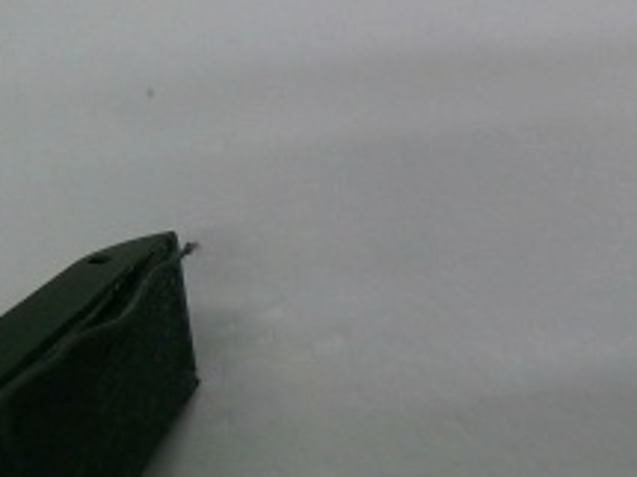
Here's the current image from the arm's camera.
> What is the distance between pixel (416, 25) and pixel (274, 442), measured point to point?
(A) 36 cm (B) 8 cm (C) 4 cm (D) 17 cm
(B) 8 cm
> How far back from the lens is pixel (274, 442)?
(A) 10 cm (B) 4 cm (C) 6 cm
(A) 10 cm
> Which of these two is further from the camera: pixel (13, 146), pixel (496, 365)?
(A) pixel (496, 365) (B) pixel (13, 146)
(B) pixel (13, 146)
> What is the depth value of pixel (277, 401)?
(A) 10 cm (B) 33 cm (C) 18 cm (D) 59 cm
(A) 10 cm
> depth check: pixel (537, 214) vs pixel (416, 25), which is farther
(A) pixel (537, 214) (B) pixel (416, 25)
(B) pixel (416, 25)
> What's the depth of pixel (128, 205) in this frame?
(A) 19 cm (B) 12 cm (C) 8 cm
(B) 12 cm
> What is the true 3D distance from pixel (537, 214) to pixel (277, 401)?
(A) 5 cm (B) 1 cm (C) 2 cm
(A) 5 cm
